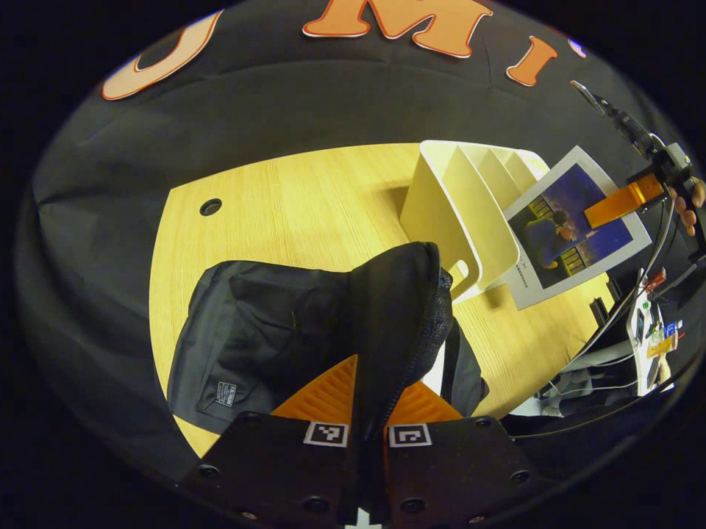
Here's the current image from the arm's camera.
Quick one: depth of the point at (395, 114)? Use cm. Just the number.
46.2

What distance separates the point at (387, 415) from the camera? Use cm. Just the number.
7.8

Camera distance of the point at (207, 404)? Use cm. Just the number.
21.5

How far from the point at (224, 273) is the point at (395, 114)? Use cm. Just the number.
54.3

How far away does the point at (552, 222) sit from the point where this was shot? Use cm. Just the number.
23.6

